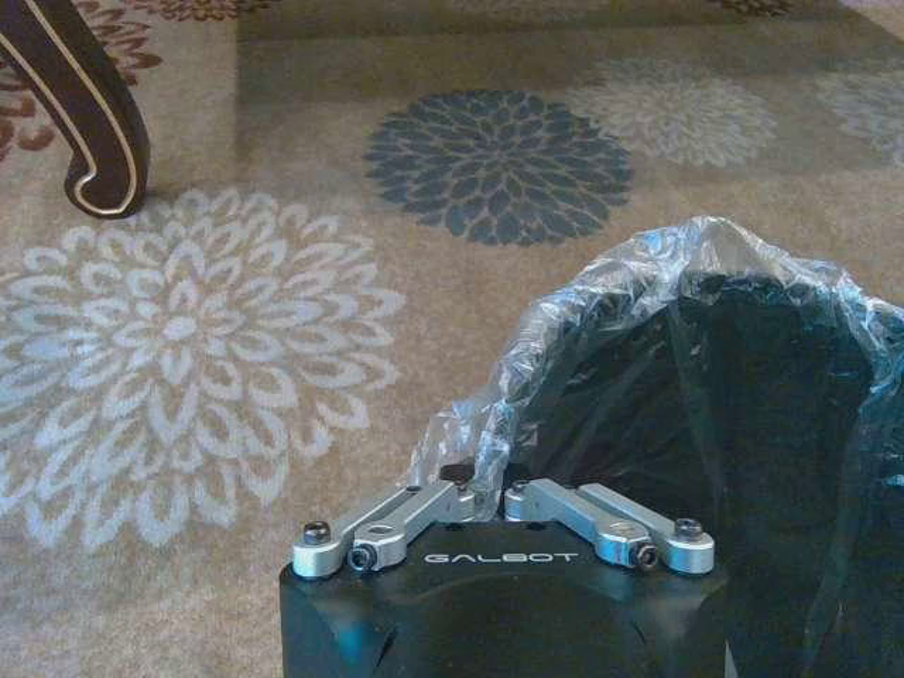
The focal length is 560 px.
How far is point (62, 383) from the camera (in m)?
0.516
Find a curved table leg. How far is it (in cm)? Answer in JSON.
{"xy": [85, 115], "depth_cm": 56.3}
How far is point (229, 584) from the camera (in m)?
0.421
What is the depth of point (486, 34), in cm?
102.3
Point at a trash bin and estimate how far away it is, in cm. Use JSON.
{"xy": [735, 452], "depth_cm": 23.3}
